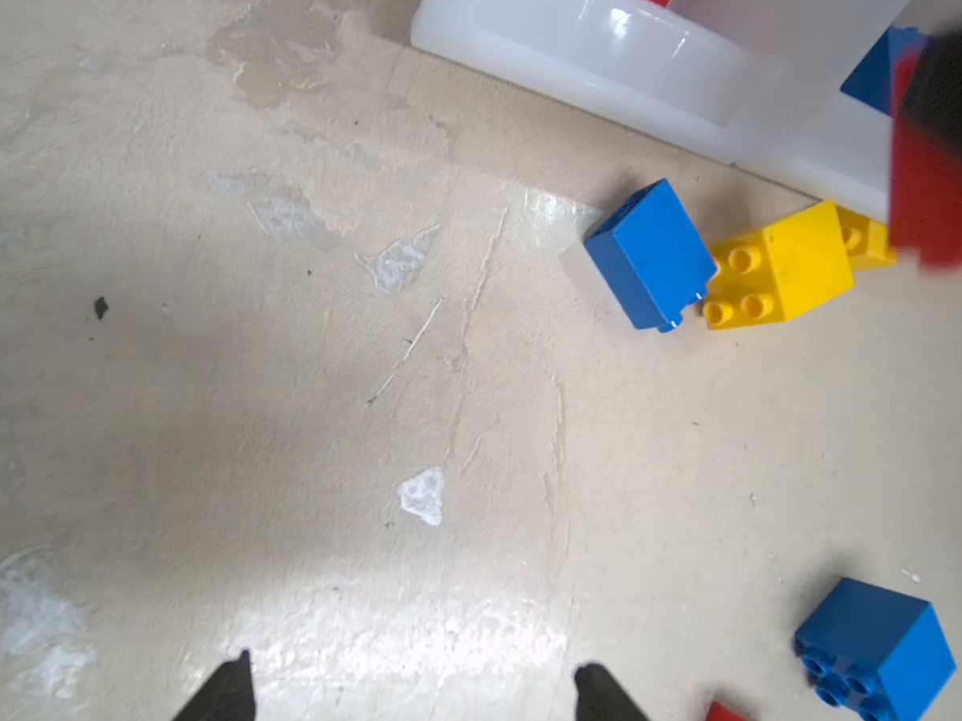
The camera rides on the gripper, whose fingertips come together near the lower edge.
In the wrist camera image, what side-to-side and up-down translation aligns the tool tip with the yellow brick near (785, 268)?
[A] right 131 mm / down 40 mm [B] left 131 mm / up 40 mm [C] left 131 mm / down 40 mm [D] right 131 mm / up 40 mm
=> D
right shift needed to reach the blue brick near (870, 643)?
[A] No [B] Yes
=> B
remaining fingertip advance to the yellow brick near (785, 268)?
[A] 252 mm [B] 122 mm [C] 175 mm
=> B
Tell me how much farther the gripper must advance to line up with the blue brick near (870, 643).
[A] 84 mm [B] 49 mm [C] 29 mm [D] 142 mm
=> A
